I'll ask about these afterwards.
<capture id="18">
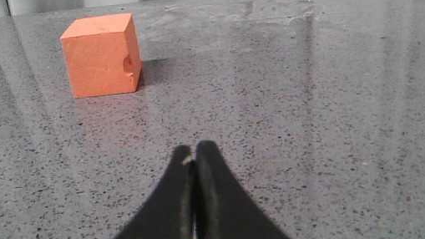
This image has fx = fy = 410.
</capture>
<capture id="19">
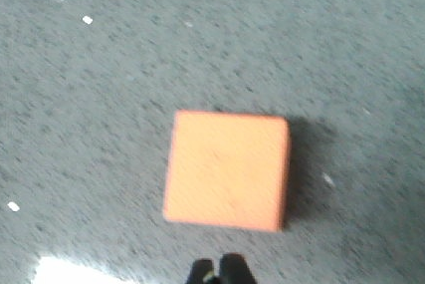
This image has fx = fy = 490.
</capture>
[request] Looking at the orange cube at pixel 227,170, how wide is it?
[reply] About 2.5 in, judging by the image.
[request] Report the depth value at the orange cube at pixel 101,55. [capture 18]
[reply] Close to 14.9 in.
